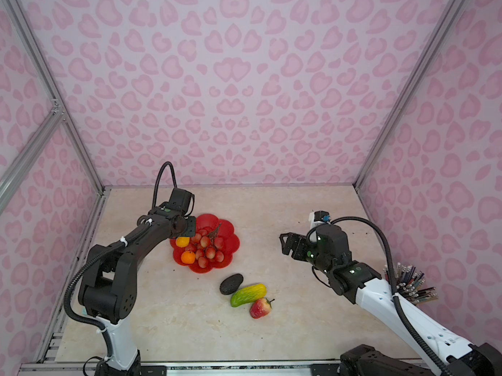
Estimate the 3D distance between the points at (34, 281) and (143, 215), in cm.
47.8
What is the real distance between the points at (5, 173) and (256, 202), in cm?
87.3
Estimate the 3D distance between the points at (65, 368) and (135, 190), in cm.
70.5
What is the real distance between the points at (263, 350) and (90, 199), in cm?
93.4
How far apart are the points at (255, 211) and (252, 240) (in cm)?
14.7
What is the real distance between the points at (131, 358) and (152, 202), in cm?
39.6
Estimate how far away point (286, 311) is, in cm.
87.7
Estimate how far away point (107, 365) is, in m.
0.637
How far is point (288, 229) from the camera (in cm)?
108.3
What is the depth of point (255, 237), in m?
1.056
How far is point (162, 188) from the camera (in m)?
1.246
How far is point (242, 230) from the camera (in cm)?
108.2
